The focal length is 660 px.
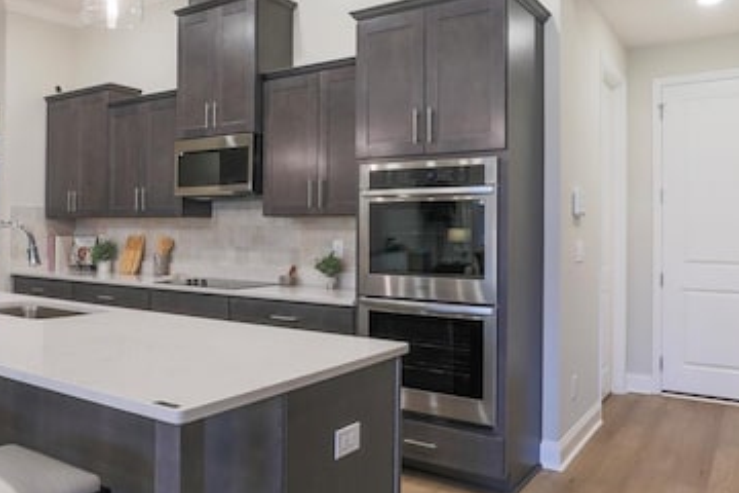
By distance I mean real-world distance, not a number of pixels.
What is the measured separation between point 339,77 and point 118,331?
87.7 inches

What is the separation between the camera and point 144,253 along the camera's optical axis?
5.32 m

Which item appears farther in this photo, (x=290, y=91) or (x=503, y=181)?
(x=290, y=91)

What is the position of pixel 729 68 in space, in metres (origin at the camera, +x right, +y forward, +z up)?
(2.53, 4.92, 1.27)

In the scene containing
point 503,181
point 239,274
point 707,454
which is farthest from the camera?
point 239,274

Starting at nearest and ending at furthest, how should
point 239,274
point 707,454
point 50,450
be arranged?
point 50,450, point 707,454, point 239,274

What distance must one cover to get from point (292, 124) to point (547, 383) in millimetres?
2086

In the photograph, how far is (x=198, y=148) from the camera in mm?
4461

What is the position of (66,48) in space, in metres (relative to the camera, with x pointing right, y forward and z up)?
(-2.79, 5.77, 1.82)

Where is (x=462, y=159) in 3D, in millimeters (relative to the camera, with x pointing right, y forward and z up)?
(437, 3228, 423)

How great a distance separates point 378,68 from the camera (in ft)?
11.4

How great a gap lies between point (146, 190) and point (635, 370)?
3.98 metres

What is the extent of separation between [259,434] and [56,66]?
17.1 feet

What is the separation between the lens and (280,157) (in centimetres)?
414

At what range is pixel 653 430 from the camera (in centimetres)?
434

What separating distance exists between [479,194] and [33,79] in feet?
14.2

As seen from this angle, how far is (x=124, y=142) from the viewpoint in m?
5.01

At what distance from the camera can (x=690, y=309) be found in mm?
5109

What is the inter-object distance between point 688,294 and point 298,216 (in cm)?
294

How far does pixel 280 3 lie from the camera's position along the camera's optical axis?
14.1 ft

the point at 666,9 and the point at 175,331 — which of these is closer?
the point at 175,331

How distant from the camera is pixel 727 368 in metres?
5.00

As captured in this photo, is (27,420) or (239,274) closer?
(27,420)
